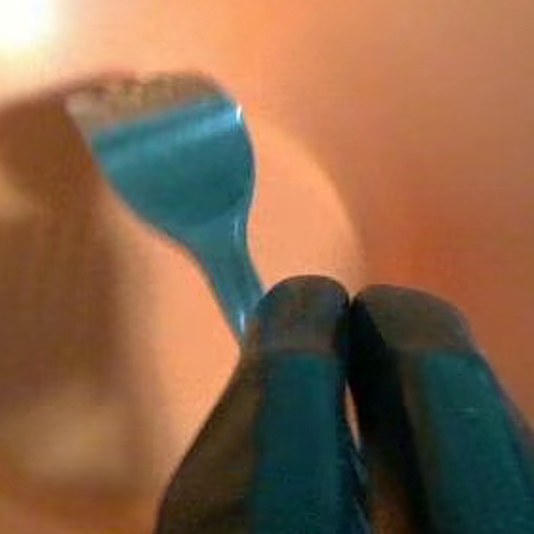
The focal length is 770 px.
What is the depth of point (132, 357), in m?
0.158
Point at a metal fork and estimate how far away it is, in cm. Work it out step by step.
Location: (164, 157)
Opposite edges: (147, 223), (250, 136)
Size in pixels = sqrt((250 - 147)^2 + (223 - 136)^2) = 135 px
Physical size: about 2.8 cm
Distance = focal length * physical size / size in pixels = 770 * 2.8 / 135 = 16.0 cm
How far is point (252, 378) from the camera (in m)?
0.076
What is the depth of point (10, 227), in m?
0.162
